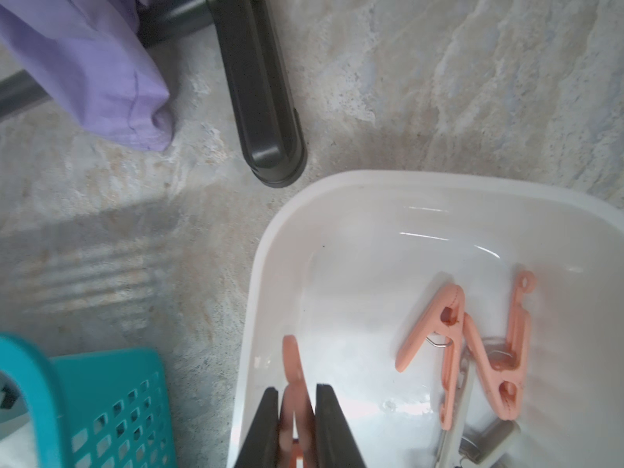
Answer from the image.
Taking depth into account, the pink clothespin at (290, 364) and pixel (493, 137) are 0.177 metres apart.
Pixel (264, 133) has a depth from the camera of 0.155 metres.
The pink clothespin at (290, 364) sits 0.091 metres from the camera.
